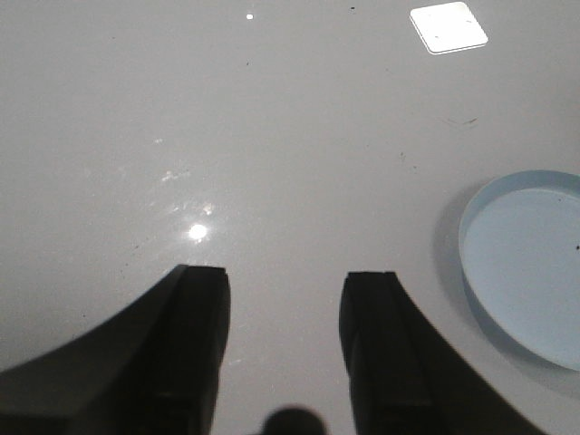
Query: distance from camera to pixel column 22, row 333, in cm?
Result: 37 cm
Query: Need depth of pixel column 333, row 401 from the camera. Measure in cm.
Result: 34 cm
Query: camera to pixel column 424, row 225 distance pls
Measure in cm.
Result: 42 cm
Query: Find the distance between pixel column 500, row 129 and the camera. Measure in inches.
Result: 19 in
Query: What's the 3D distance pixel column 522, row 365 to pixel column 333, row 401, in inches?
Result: 6 in
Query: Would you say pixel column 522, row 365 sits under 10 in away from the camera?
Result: nope
